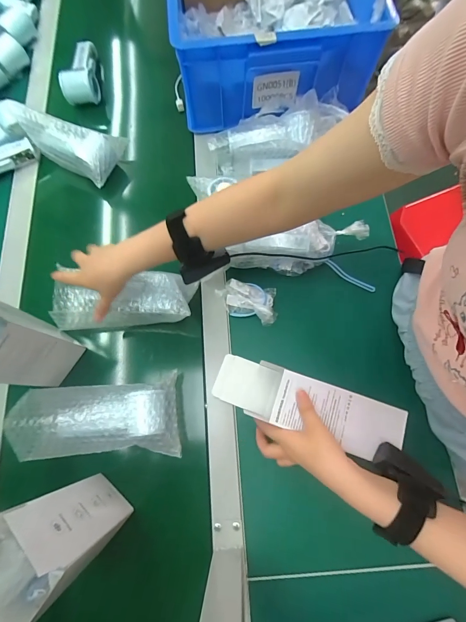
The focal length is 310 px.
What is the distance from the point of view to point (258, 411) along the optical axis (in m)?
0.454

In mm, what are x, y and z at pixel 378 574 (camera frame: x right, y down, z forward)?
(186, 336, 398)

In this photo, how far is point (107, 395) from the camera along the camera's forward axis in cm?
41.8

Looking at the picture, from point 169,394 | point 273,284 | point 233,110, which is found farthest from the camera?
point 233,110

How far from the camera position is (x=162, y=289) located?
1.484ft

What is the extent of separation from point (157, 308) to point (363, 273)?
1.107 ft

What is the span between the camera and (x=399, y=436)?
37.4cm

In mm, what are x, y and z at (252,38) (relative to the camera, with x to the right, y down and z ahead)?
(28, -394, 451)

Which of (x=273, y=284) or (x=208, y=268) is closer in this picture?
(x=208, y=268)

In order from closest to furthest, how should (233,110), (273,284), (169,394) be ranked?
(169,394) → (273,284) → (233,110)

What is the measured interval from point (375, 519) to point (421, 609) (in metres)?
0.199

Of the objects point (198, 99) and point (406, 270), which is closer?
point (406, 270)

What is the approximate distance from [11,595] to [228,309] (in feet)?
1.281

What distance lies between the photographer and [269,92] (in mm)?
551

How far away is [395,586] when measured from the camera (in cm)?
39.0

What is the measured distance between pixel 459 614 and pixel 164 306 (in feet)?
1.712

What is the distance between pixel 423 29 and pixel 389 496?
0.376m

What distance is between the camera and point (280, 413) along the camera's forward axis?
391 millimetres

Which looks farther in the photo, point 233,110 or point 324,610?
point 233,110

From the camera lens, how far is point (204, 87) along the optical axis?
51.8 cm

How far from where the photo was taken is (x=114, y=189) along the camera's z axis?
0.602 m

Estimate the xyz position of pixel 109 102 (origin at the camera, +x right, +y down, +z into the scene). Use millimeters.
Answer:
(-278, -467, 699)

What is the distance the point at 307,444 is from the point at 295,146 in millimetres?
431
